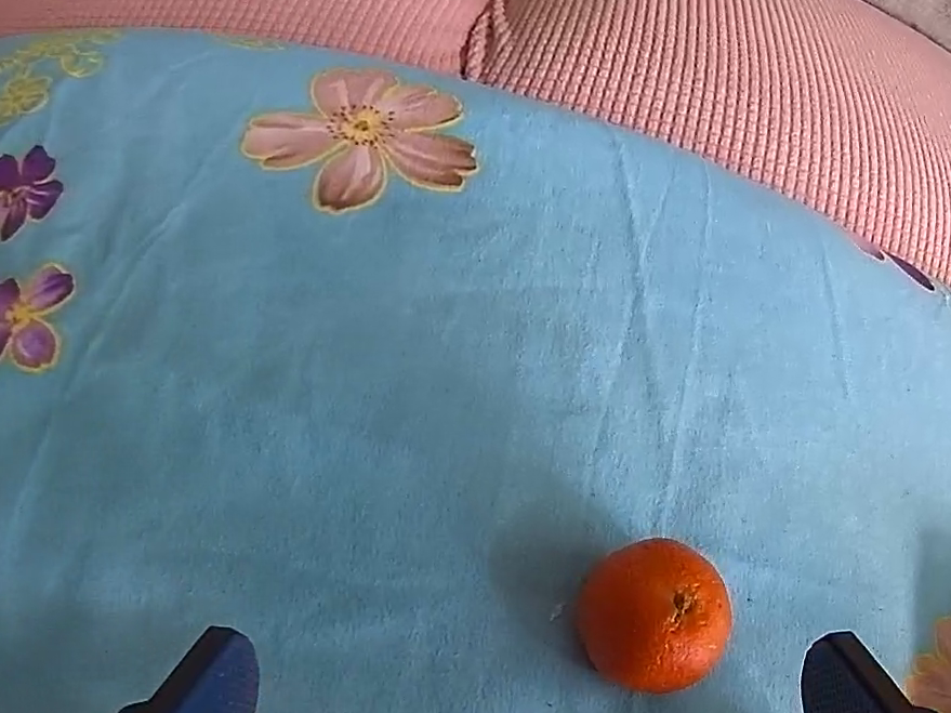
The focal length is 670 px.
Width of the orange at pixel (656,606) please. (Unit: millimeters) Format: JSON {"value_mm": 37}
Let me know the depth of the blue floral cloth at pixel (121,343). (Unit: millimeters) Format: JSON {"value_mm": 166}
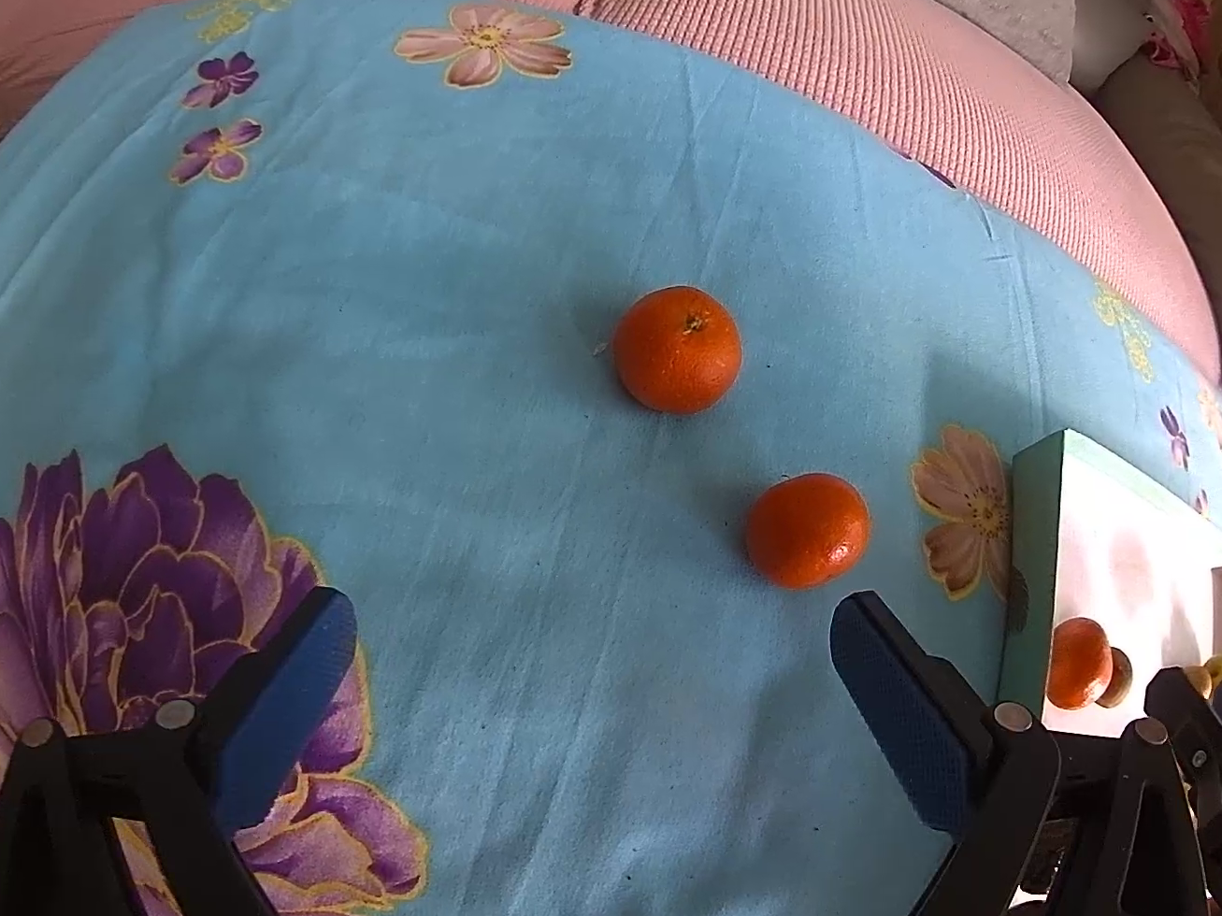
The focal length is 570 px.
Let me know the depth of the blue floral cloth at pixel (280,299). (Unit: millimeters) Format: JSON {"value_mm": 168}
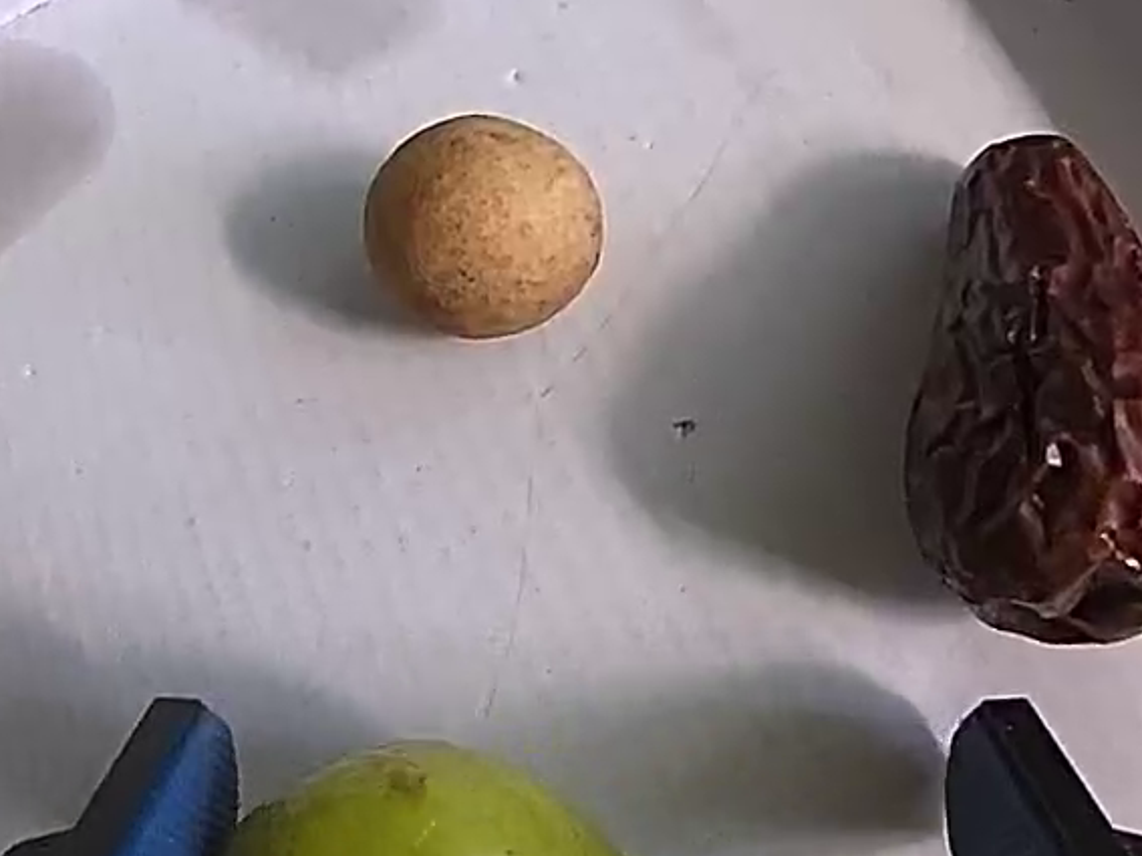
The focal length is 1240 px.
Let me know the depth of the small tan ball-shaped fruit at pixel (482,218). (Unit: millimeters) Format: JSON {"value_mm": 130}
